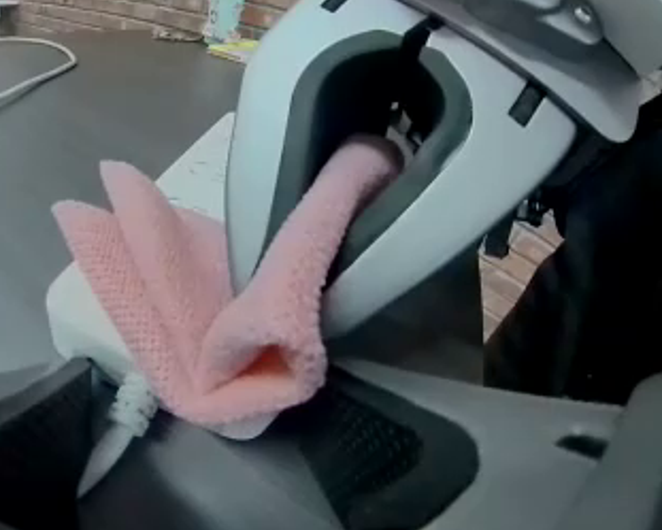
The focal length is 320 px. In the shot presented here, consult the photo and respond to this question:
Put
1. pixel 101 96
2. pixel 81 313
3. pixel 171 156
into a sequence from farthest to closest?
pixel 101 96 > pixel 171 156 > pixel 81 313

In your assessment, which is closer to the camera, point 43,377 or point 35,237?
point 43,377

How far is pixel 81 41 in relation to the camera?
0.383 metres

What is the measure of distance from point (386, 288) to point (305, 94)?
0.069 metres

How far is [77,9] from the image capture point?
73.9 cm

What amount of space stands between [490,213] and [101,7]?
54.57 inches

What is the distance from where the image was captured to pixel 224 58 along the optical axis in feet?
1.793

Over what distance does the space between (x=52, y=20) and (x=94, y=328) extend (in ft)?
5.570

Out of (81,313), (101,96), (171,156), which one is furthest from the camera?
(101,96)

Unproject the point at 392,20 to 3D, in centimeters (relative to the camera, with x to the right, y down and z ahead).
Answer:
(3.0, -8.8, 10.6)

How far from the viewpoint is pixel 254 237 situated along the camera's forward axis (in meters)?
0.103

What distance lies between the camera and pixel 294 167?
0.342ft

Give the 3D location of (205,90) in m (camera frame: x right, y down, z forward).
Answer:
(-0.149, -0.227, 0.354)

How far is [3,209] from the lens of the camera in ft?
0.352

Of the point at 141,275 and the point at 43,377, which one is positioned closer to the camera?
the point at 43,377

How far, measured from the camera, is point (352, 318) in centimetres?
11.0

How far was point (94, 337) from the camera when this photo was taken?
0.078 m

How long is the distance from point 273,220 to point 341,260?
25 mm

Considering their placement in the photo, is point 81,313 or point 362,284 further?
point 362,284

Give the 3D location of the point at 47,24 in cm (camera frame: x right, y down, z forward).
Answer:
(-118.8, -110.1, 79.8)

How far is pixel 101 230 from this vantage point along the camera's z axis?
9.3 cm

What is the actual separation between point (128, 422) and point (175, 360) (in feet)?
0.080

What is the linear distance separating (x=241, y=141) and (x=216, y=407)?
0.086 m
